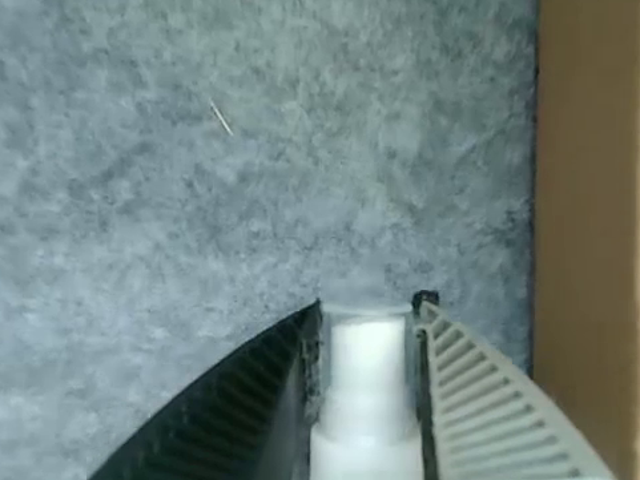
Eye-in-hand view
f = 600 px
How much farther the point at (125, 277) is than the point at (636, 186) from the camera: 4 cm.
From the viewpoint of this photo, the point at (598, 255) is 9 cm away.
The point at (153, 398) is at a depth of 12 cm.
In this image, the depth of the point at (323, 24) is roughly 11 cm.
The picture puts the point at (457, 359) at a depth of 11 cm.
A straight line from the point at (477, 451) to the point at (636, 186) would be 4 cm long.
